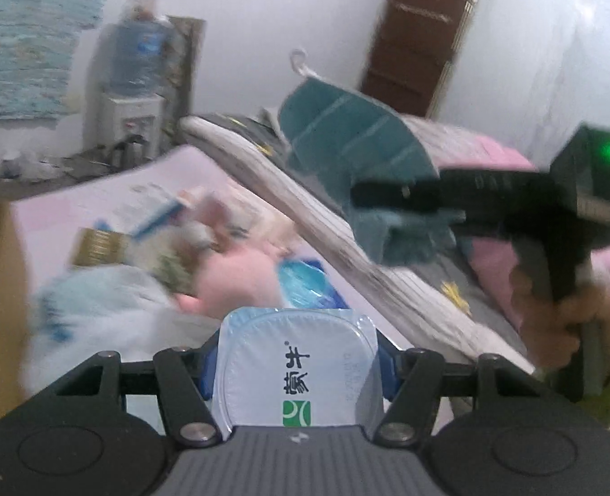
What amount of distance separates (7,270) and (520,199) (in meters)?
0.41

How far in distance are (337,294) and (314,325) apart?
340mm

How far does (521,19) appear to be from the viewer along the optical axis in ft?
5.87

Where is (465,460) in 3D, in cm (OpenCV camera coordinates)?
(3.0, 3.8, 4.7)

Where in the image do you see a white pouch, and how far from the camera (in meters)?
(295, 372), 0.107 meters

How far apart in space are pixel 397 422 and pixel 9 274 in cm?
35.2

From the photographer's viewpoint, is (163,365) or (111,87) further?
(111,87)

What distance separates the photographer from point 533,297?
17.1cm

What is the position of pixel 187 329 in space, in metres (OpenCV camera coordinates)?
(-0.102, 0.071, 0.277)

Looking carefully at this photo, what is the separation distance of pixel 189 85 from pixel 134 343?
72.29 inches

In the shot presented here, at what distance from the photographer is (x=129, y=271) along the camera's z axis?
0.30m

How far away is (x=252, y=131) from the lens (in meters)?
0.76

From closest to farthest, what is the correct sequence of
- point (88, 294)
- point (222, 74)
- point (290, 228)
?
point (88, 294) → point (290, 228) → point (222, 74)

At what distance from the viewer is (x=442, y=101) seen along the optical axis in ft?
8.25

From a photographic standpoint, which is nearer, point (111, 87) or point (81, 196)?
point (81, 196)

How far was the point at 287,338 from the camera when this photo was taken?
0.12 meters

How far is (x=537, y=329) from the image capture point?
16.7cm

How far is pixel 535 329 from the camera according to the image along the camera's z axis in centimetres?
16.8
